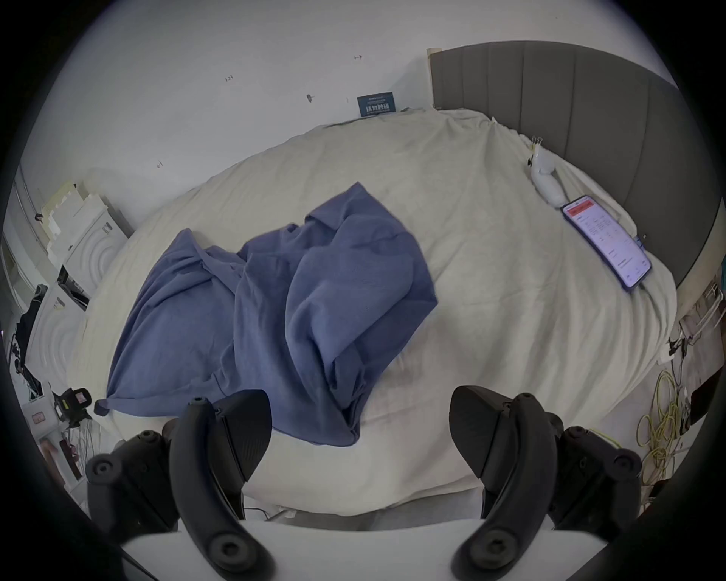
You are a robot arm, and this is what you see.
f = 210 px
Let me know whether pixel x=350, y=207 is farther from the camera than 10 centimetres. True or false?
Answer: true
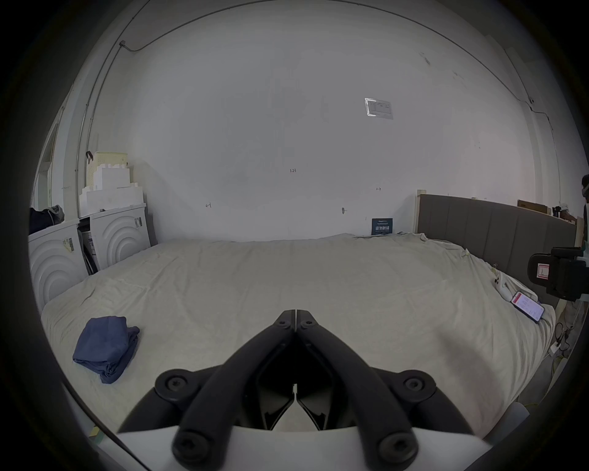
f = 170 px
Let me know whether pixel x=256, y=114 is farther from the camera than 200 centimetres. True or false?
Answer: false
